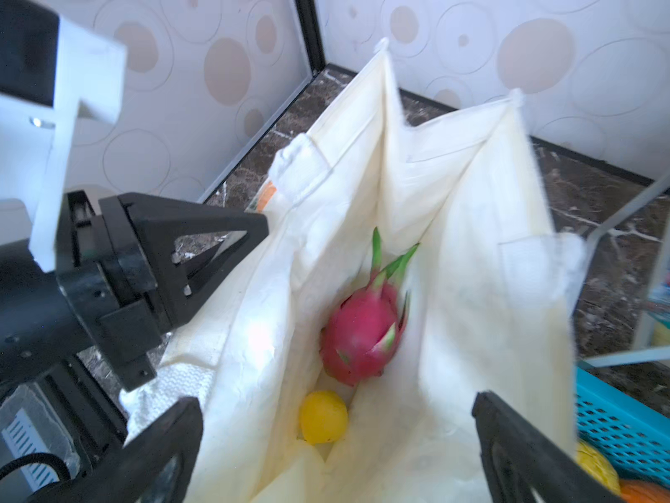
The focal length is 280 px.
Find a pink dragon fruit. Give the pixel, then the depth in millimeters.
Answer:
[361, 335], 318 millimeters

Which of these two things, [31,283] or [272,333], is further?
[272,333]

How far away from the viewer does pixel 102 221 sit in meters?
0.140

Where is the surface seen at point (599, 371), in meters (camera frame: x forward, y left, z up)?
(0.343, -0.329, -0.139)

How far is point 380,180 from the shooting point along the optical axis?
268 mm

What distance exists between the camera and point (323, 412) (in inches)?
13.04

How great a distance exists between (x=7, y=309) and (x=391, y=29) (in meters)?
0.627

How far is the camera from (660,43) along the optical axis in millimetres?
336

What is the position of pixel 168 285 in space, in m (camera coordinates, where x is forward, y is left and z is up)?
(0.152, 0.089, -0.017)

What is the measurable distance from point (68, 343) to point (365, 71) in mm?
217

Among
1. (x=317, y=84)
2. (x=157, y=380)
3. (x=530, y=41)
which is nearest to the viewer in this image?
(x=157, y=380)

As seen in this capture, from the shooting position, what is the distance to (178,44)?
43.8 cm

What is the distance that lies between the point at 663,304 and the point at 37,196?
1.243 feet

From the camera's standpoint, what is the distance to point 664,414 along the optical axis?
1.040 ft

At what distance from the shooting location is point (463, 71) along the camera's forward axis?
501 millimetres

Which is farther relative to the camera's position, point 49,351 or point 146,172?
point 146,172

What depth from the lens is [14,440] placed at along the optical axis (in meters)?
0.426

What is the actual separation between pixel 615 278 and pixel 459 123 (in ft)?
1.255

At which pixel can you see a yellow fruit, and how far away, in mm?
[323,416], 330 mm
